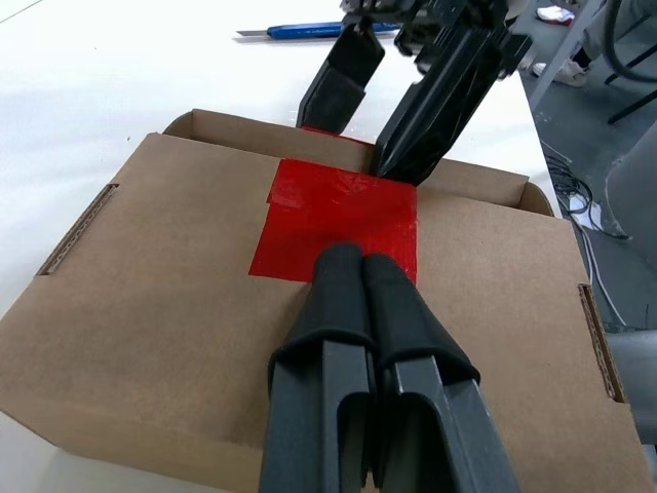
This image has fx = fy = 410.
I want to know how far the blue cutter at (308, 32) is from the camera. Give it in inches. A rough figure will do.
around 13 inches
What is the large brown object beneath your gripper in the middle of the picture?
It is a cardboard box.
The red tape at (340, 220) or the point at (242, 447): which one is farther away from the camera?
the red tape at (340, 220)
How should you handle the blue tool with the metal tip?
Hold its handle, avoiding the tip.
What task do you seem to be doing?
Handling the tape on a box, perhaps to seal or open it.
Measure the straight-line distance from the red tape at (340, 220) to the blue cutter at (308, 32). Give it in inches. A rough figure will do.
around 11 inches
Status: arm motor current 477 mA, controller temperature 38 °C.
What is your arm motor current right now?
My arm motor current is 477 mA.
